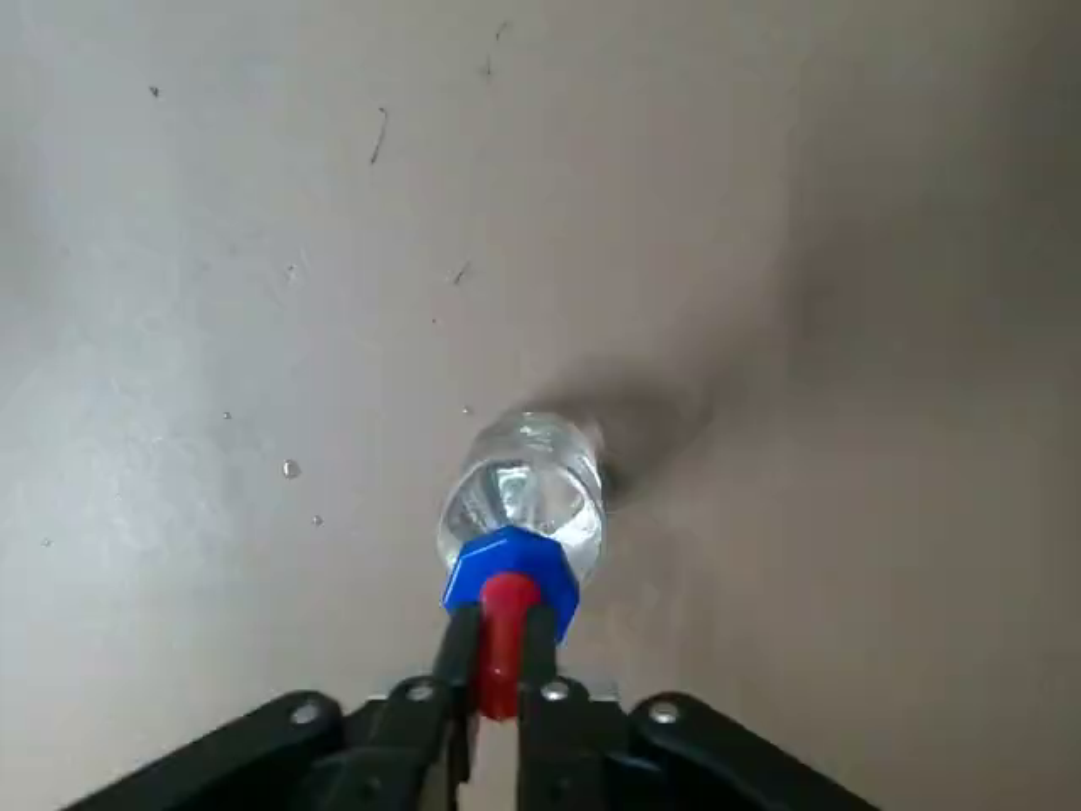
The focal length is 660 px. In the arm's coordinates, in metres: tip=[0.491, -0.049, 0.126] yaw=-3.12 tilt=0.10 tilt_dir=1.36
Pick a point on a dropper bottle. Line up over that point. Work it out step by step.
Dropper bottle: pixel (526, 500)
Where the gripper would land: (530, 473)
Error right in the picture ≈ 0.002 m
Error up in the picture ≈ 0.013 m (as if seen from straight overhead; perspective puts the point's pixel below the landing spot)
Picture right, in the arm's axes = (cos(yaw), sin(yaw)) = (cos(-3.12), sin(-3.12)) = (-1.000, -0.022)
Picture up, in the arm's axes = (-sin(yaw), cos(yaw)) = (0.022, -1.000)
Move = error right * picture right + error up * picture up = 0.002 * (-1.000, -0.022) + 0.013 * (0.022, -1.000) = (-0.002, -0.013) m
Target = tip + move = (0.491, -0.049) + (-0.002, -0.013) = (0.489, -0.062) m
Distance to move = sqrt((-0.002)^2 + (-0.013)^2) = 0.013 m
Lined up before moving (within 0.02 m)? 0.013 < 0.02, so yes
